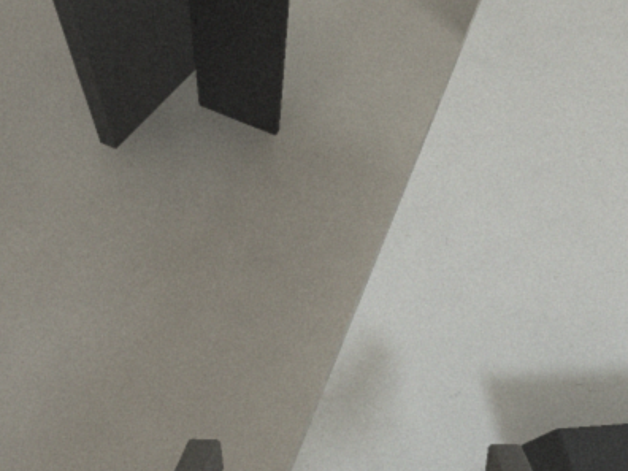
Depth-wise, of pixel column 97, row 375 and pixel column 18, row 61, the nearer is pixel column 97, row 375.
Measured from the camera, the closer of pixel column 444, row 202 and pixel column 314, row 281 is pixel column 444, row 202.
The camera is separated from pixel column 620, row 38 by 42.9 centimetres.
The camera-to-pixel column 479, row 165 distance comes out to 30.4 centimetres.
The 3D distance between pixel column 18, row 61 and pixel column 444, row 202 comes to 180.3 centimetres.
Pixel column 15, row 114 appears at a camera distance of 150.7 centimetres.
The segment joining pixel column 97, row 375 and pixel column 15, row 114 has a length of 89.7 centimetres.
